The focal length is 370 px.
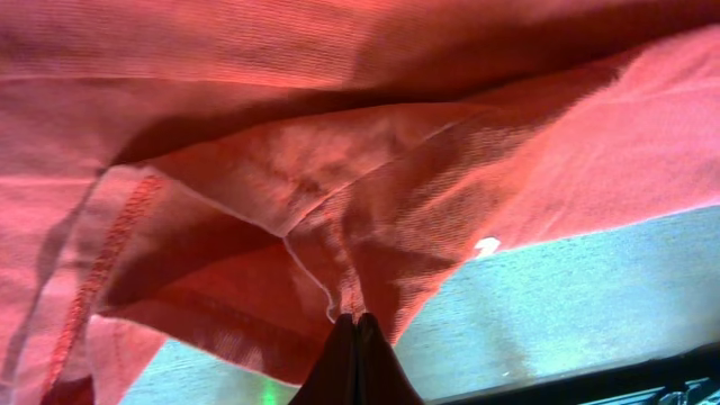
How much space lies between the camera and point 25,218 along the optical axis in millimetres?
105

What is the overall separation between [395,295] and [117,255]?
9.2 centimetres

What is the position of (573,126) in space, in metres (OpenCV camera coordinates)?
(0.073, -0.027, 0.126)

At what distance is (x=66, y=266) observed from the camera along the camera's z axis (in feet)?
0.382

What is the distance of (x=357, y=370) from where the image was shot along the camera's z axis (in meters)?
0.066

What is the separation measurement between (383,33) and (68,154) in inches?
3.55

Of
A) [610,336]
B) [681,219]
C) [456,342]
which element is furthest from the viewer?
[610,336]

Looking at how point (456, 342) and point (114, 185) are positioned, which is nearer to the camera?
point (114, 185)

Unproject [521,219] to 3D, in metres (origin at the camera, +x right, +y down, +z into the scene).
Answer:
(0.065, 0.007, 0.149)

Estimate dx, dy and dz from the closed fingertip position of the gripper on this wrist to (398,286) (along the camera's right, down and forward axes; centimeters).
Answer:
(1.3, -0.6, 2.6)

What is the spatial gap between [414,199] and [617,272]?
16.8cm

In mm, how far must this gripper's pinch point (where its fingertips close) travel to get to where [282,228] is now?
39

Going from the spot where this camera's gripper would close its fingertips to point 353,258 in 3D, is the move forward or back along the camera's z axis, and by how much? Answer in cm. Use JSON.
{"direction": "forward", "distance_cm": 2.5}

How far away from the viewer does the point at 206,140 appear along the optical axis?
0.104m

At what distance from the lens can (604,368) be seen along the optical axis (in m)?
0.312

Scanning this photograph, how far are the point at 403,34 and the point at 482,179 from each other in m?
0.049

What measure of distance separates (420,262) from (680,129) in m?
0.113

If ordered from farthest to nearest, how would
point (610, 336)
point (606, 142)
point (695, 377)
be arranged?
1. point (695, 377)
2. point (610, 336)
3. point (606, 142)

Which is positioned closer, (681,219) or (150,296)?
(150,296)

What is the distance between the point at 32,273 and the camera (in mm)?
117

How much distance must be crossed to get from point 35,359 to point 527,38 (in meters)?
0.201

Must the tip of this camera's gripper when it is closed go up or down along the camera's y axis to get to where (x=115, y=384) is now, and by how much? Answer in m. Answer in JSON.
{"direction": "down", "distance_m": 0.041}

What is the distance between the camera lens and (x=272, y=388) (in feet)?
0.743

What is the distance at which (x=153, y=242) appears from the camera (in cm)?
12.0

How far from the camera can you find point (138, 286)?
0.128 m

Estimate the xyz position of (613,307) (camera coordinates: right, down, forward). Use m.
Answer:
(0.166, 0.068, 0.238)

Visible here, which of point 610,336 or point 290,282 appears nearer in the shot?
point 290,282
